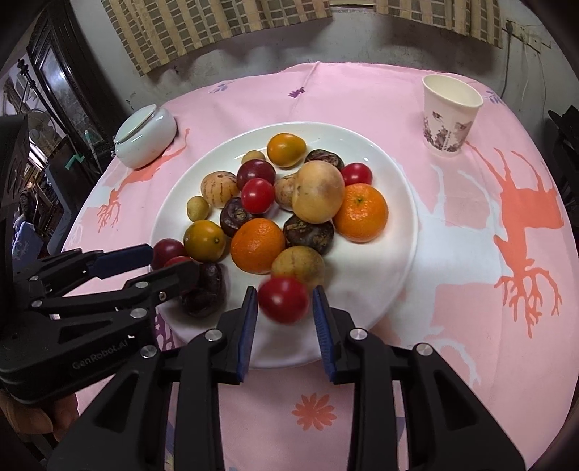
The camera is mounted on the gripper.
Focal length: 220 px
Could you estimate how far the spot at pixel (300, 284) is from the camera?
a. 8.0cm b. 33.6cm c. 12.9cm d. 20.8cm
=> c
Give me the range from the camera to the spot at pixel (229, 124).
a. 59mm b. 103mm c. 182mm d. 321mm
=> d
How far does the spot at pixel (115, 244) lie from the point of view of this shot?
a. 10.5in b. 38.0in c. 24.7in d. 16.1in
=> a
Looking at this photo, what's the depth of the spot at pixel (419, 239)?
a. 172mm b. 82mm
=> a
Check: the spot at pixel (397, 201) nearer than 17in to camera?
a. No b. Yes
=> b
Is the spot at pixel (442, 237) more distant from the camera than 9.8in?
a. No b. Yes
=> a
